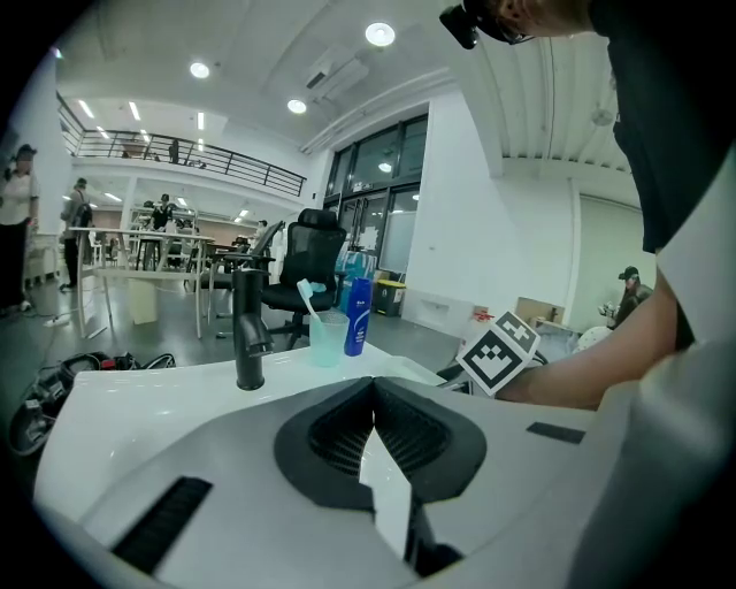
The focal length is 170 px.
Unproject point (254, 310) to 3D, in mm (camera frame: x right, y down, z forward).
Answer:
(-152, 23, 207)

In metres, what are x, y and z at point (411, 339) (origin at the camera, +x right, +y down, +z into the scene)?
(0.479, 0.531, 1.890)

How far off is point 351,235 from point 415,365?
13.424ft

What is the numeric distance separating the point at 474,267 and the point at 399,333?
1.37 metres

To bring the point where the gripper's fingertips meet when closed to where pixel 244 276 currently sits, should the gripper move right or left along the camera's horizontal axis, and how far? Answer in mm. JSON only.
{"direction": "left", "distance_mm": 164}

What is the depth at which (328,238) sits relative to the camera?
142.4cm

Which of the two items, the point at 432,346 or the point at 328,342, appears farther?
the point at 432,346

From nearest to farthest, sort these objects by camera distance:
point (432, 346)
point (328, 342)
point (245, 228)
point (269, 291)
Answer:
1. point (328, 342)
2. point (269, 291)
3. point (432, 346)
4. point (245, 228)

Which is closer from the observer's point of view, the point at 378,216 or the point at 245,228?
the point at 378,216

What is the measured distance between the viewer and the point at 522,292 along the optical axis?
1747 millimetres

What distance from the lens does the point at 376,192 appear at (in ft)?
11.97

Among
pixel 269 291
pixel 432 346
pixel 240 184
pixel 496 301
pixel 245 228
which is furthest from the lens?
pixel 245 228

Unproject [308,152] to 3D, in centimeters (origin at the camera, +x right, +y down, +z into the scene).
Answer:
(-202.9, -477.6, 476.1)

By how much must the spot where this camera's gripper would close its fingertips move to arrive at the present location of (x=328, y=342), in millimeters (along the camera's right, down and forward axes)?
(-84, 39, 204)

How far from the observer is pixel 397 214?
11.039 ft

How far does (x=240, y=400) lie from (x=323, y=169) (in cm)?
593.4

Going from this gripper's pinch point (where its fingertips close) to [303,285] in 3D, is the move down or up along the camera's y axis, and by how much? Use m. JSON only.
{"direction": "up", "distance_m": 0.065}

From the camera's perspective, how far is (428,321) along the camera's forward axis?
97.21 inches

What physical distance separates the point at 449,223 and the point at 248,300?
2778 millimetres

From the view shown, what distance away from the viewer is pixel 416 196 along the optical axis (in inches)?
121.53

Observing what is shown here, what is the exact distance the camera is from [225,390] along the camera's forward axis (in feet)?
0.61

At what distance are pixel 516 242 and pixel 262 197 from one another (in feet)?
19.23

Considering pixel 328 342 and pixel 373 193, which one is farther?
pixel 373 193

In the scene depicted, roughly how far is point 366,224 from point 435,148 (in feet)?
7.03

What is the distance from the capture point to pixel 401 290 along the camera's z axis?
8.858 ft

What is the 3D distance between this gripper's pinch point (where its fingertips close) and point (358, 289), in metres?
0.26

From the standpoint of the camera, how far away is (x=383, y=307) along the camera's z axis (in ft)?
8.81
